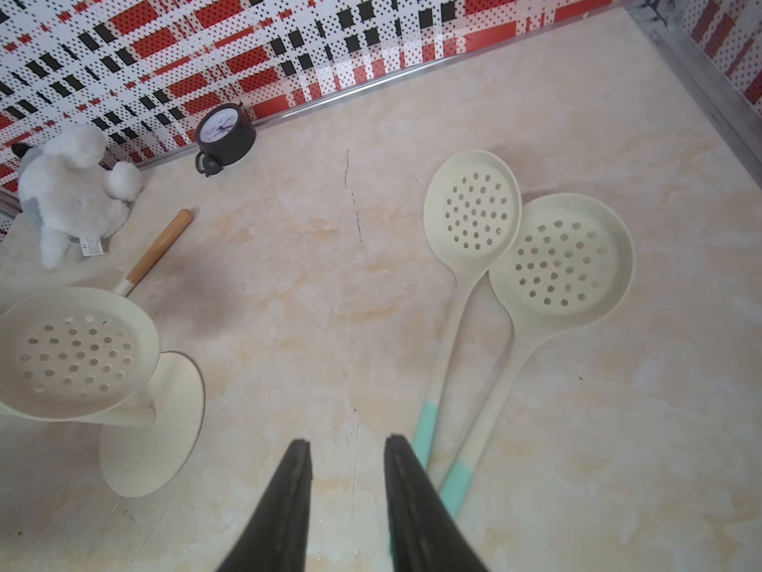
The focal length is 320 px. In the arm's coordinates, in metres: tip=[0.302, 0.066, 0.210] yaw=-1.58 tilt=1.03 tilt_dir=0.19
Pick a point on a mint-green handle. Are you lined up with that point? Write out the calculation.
Mint-green handle: at (422, 444)
Where the gripper would land if it went straight down: (425, 478)
Offset right in the image ~ 0.001 m
Offset up in the image ~ 0.023 m
Image right, in the arm's axes = (cos(yaw), sin(yaw)) = (cos(-1.58), sin(-1.58)) = (-0.009, -1.000)
Image up, in the arm's axes = (-sin(yaw), cos(yaw)) = (1.000, -0.009)
Move = offset right * image right + offset up * image up = 0.001 * (-0.009, -1.000) + 0.023 * (1.000, -0.009) = (0.023, -0.001) m
New position = tip + move = (0.302, 0.066) + (0.023, -0.001) = (0.325, 0.065) m
Length of the move = sqrt(0.023**2 + (-0.001)**2) = 0.023 m
Lined up (within 0.02 m)? 0.023 >= 0.02, so no
